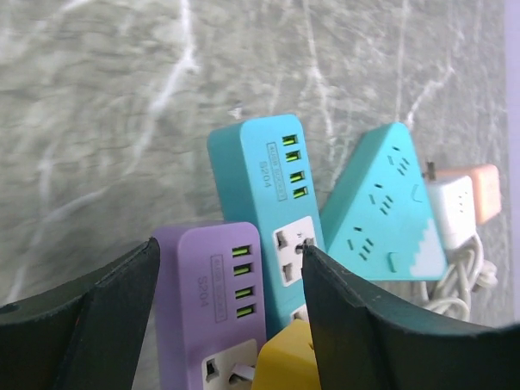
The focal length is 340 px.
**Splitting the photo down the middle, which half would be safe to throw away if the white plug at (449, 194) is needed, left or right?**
left

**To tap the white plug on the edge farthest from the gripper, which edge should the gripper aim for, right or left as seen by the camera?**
right

